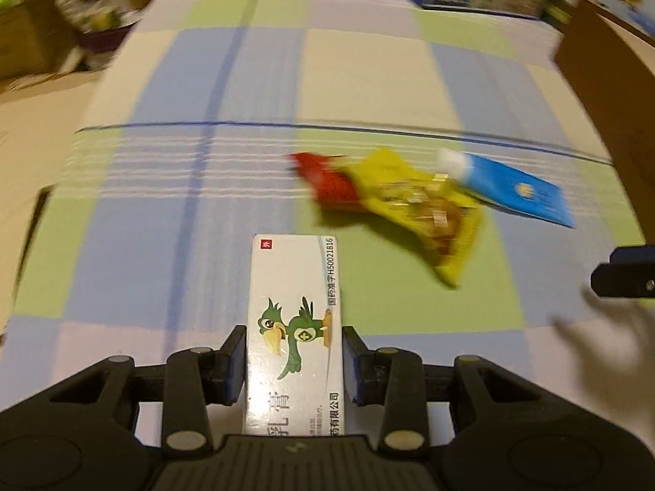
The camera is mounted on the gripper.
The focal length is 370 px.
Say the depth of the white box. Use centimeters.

14.4cm

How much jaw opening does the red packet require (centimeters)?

2.2cm

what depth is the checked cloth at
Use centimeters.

32.2cm

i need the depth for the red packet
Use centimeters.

22.8cm

